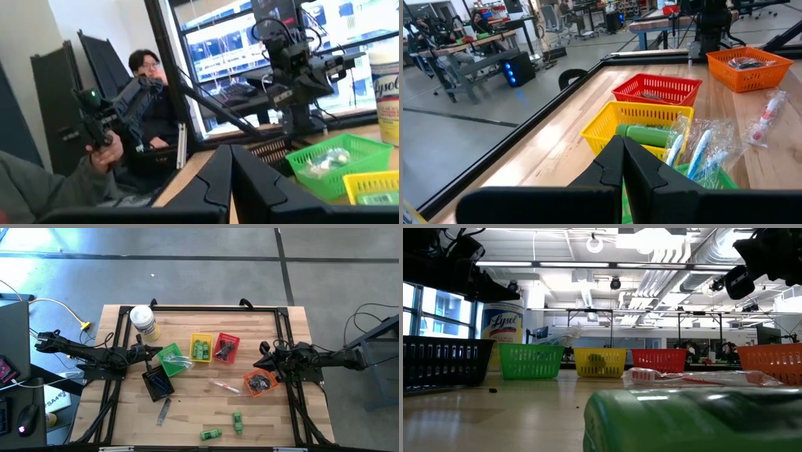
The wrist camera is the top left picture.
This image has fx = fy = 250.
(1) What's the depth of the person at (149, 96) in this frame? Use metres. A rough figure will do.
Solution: 1.0 m.
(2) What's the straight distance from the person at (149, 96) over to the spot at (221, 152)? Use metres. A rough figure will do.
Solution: 0.9 m.
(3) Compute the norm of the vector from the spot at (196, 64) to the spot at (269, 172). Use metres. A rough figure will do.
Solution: 3.7 m.
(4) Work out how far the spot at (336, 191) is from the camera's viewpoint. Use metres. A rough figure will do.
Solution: 0.4 m.
